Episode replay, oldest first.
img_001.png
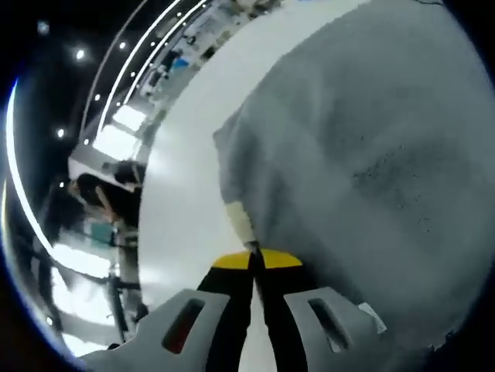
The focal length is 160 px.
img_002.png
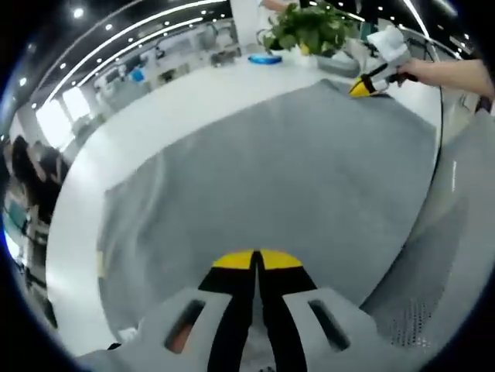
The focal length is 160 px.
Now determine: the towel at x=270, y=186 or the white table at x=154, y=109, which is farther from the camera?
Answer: white table
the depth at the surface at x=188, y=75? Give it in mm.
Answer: 812
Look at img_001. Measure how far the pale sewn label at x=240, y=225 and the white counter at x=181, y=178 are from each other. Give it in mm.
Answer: 214
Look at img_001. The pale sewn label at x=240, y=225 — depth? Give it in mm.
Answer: 141
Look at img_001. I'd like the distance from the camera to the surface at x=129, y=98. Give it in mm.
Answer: 4135
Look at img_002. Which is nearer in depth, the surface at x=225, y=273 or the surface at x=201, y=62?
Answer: surface at x=225, y=273
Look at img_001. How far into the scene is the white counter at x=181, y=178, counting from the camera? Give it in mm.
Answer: 306
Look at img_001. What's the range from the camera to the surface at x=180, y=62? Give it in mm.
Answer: 2189
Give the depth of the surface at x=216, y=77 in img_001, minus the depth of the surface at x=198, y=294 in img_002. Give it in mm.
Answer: 392
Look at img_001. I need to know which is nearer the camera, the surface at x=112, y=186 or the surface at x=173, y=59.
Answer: surface at x=112, y=186
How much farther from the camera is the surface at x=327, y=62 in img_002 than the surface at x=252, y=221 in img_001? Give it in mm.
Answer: 285
